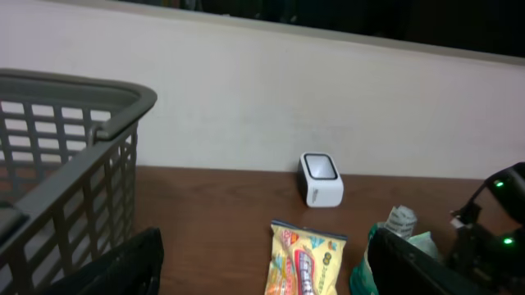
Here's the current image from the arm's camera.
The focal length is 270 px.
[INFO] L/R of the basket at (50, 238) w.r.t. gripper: Left
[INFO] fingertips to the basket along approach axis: 5.2 cm
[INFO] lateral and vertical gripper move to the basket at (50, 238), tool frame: Left: 13.3 cm, down: 5.1 cm
